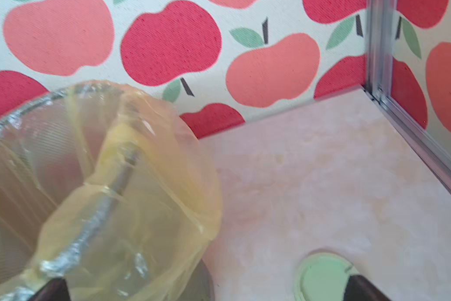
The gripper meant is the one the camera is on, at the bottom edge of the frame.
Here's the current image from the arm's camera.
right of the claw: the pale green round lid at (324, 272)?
yes

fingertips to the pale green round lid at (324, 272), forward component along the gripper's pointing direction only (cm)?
19 centimetres

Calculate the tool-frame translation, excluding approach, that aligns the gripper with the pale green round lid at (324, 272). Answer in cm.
right: 15 centimetres; down: 22 centimetres

